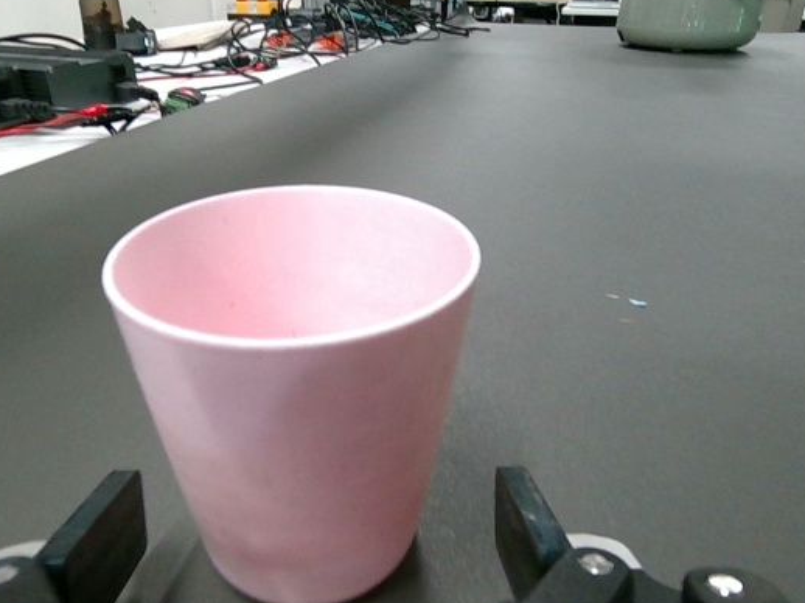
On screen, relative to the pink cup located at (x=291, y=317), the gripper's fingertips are lower.
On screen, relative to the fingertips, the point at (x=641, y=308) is higher.
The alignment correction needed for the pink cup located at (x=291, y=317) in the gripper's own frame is 0.008 m left and 0.052 m up.
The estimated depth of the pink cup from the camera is 0.164 m.
